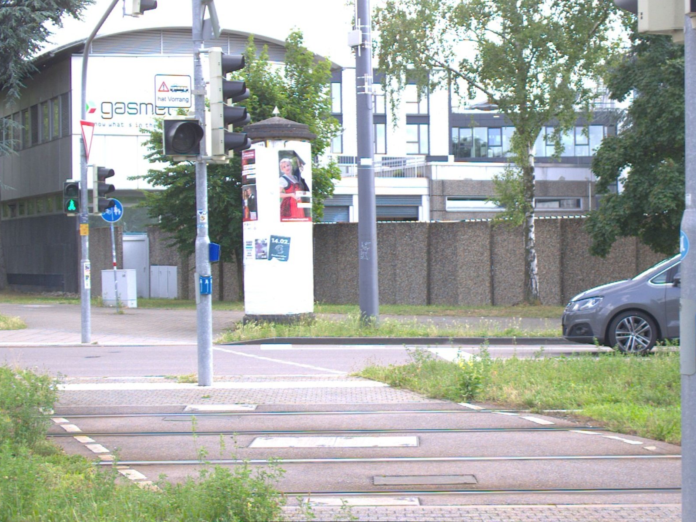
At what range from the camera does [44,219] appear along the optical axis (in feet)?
196

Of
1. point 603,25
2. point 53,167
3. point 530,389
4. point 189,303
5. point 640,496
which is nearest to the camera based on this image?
point 640,496

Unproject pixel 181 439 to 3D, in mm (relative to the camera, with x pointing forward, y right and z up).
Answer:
(12019, -1346, -1427)

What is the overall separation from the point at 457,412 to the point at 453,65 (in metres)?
22.3

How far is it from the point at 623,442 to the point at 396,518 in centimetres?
375

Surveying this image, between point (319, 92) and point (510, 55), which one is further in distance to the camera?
point (319, 92)

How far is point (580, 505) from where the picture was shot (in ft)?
28.0

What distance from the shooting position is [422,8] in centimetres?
3472

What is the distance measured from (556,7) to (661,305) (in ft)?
50.7

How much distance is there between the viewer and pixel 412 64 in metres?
33.7

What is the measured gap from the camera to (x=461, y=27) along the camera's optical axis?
122 ft

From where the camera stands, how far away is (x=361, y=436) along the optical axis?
1204 cm

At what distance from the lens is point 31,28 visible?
49.6 m

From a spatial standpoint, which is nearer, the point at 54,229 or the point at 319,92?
the point at 319,92

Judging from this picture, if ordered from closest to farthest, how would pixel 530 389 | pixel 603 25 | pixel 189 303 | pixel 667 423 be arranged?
pixel 667 423 < pixel 530 389 < pixel 603 25 < pixel 189 303

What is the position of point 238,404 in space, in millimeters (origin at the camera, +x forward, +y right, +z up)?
(14440, -1062, -1379)

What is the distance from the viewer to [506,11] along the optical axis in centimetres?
3478

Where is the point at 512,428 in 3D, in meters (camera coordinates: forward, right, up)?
(12.37, 1.37, -1.38)

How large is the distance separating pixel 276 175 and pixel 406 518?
22.5m

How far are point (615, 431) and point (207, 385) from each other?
522 centimetres

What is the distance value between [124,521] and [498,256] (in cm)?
3306

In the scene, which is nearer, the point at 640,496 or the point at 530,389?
the point at 640,496

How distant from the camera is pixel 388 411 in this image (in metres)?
13.9
